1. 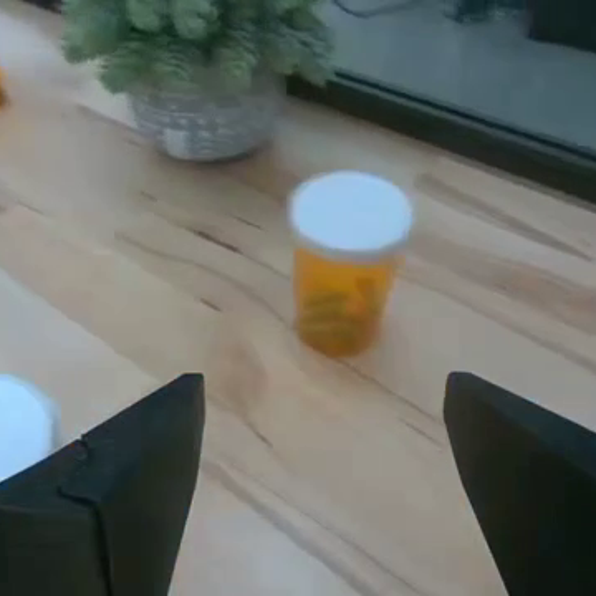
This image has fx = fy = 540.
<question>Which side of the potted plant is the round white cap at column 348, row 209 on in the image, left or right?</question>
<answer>Right</answer>
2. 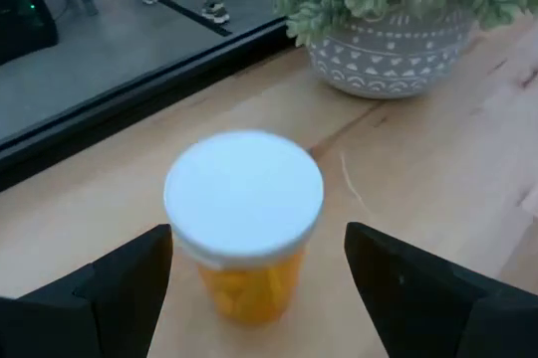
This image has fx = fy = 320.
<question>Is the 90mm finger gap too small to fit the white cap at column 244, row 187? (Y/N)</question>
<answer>N</answer>
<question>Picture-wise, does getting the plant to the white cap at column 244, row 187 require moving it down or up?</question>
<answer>Down</answer>
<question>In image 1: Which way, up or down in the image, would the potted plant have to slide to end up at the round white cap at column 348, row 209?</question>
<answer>Down</answer>
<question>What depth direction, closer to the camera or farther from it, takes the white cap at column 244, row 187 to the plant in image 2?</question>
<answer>Farther</answer>
